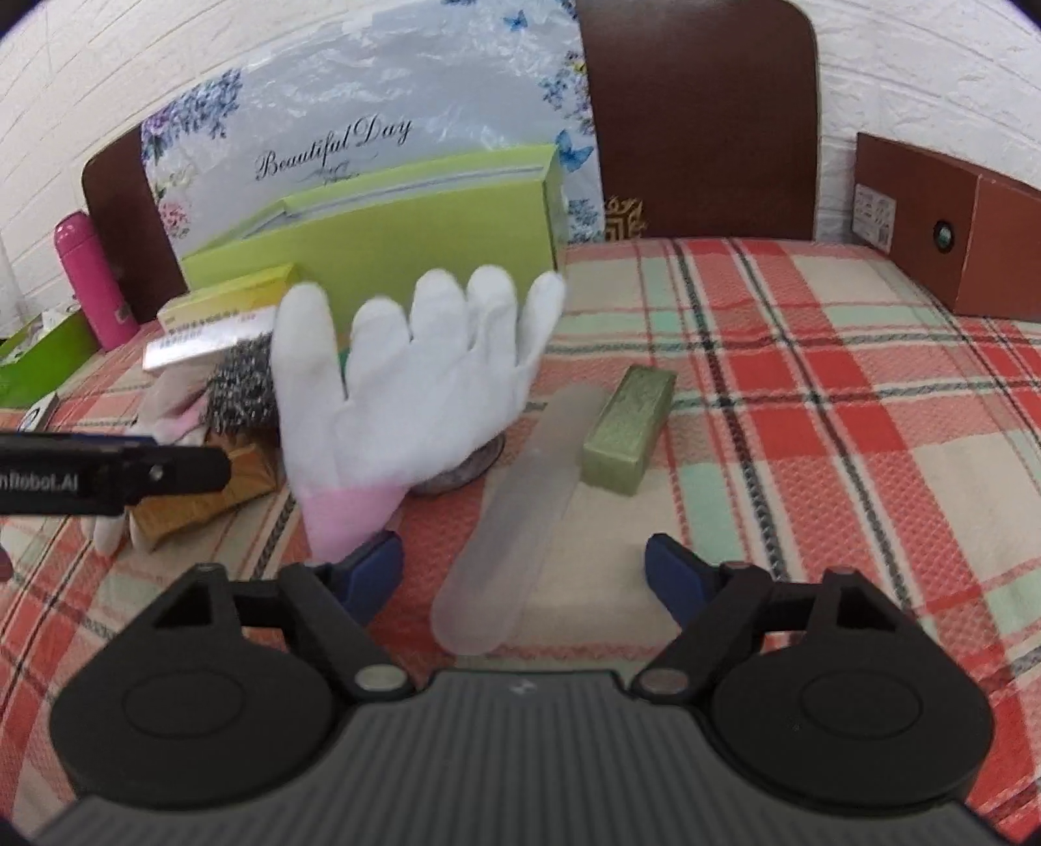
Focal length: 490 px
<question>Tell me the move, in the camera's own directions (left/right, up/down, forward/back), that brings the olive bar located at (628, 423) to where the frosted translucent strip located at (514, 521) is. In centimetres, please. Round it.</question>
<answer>5 cm left, 4 cm down, 1 cm back</answer>
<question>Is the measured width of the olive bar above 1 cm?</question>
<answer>yes</answer>
